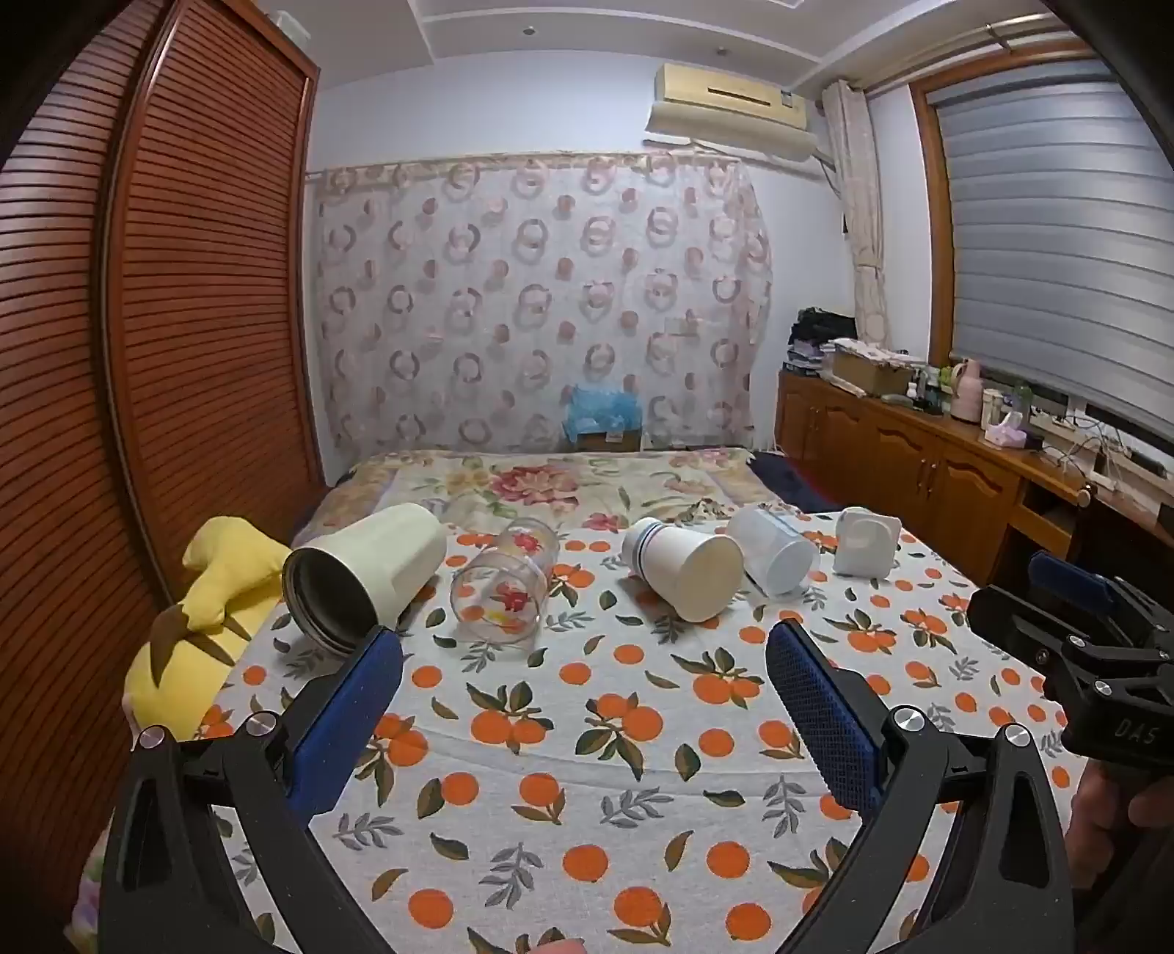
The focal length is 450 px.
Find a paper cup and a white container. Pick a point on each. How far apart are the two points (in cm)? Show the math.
Paper cup: at (393, 548), depth ≈ 30.6 cm
White container: at (690, 568), depth ≈ 31.1 cm
Difference across the image ≈ 21.4 cm
Depth difference = 31.1 − 30.6 = 0.5 cm
Straight-line distance = √(difference across the image² + depth difference²) = √(21.4² + 0.5²) = 21.4 cm
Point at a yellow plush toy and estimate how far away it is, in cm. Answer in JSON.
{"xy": [218, 604], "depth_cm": 40.5}
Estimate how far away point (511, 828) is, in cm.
17.7
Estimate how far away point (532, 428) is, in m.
2.208
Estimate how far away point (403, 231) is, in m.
1.747
